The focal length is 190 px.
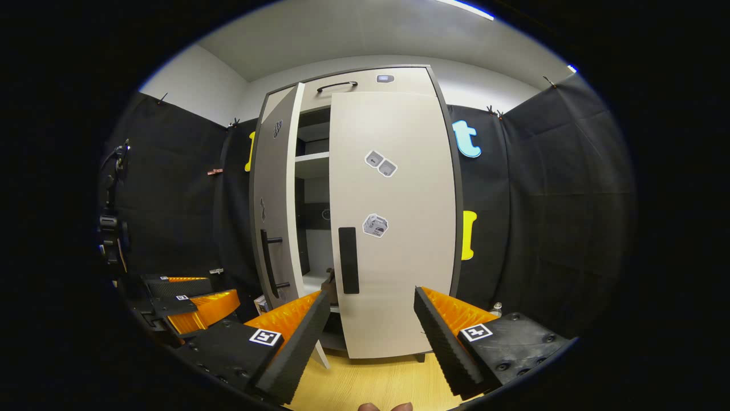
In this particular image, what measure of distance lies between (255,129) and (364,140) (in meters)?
1.05

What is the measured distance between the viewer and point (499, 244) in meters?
0.89

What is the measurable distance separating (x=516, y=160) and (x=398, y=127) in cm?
99.0

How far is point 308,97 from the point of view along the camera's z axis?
0.41 m

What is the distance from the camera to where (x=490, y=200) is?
0.90 metres

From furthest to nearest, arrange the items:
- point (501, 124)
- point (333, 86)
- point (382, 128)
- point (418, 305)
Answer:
point (501, 124), point (333, 86), point (382, 128), point (418, 305)

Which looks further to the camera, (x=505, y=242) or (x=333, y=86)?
(x=505, y=242)

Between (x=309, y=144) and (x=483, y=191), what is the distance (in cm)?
97.1

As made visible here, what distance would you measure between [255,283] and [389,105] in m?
1.22

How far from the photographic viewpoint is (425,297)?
0.12 meters

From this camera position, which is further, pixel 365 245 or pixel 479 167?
pixel 479 167

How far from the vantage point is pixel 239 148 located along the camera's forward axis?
93.5 cm

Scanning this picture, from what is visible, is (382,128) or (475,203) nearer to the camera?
(382,128)

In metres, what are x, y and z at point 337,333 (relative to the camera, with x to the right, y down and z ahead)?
(-0.099, 0.490, 0.494)

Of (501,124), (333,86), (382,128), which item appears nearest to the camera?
(382,128)

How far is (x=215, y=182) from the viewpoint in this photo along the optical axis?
3.019ft

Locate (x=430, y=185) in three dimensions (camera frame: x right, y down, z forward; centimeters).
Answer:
(12.6, -5.5, 33.9)

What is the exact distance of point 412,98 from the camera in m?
0.34

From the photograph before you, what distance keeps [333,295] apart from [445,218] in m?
0.36

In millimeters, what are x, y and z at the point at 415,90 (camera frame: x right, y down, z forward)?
(125, -345, 359)

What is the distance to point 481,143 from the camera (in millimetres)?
903

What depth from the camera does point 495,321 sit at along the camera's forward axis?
0.201ft

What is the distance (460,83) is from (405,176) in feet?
4.60
